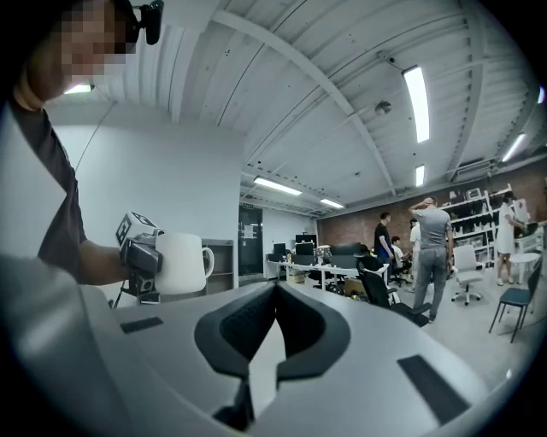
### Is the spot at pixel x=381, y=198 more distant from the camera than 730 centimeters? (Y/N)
N

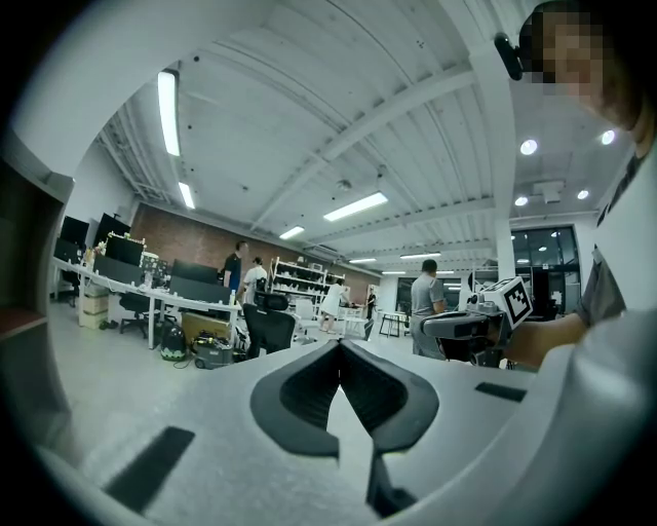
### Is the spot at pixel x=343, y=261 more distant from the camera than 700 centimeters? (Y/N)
N

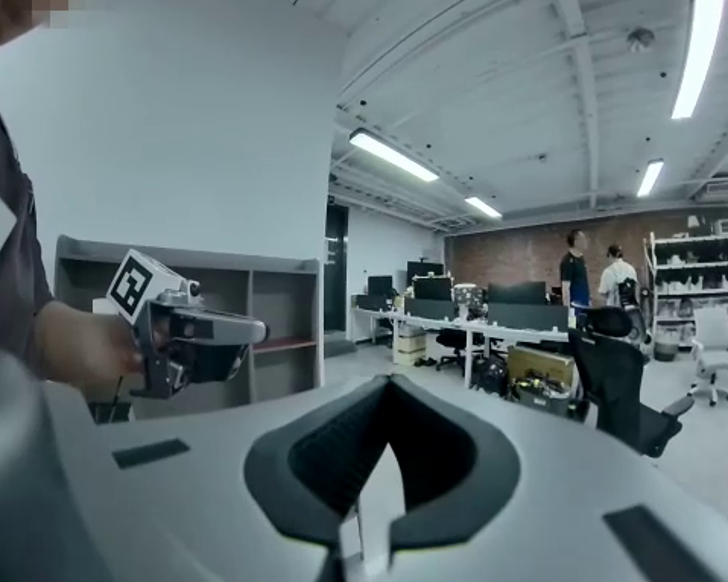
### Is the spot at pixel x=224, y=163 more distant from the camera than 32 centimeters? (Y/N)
Y

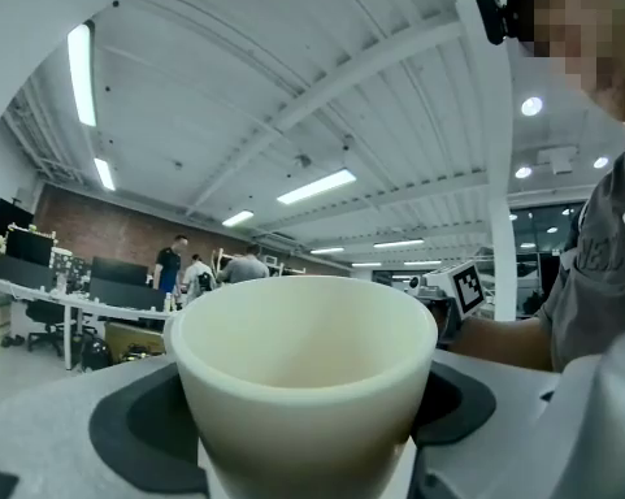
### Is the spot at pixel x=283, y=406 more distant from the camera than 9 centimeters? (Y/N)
N

